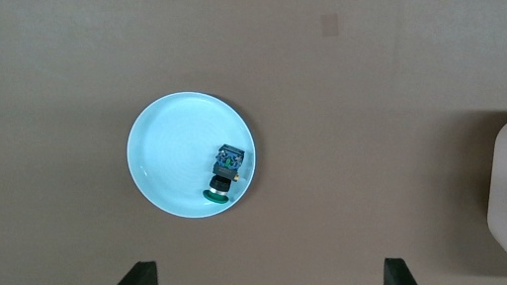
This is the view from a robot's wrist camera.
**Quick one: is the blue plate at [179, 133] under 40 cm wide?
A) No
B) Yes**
B) Yes

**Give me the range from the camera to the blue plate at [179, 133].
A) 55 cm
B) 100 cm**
A) 55 cm

